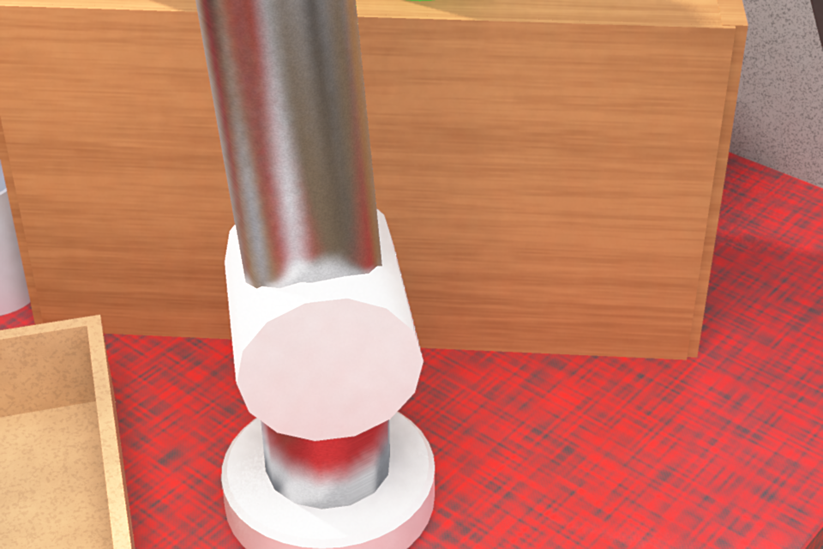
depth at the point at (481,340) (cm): 111
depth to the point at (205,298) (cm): 110
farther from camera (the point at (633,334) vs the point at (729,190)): point at (729,190)
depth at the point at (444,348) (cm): 112
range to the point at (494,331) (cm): 110
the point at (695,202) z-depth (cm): 102
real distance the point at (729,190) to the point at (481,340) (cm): 32
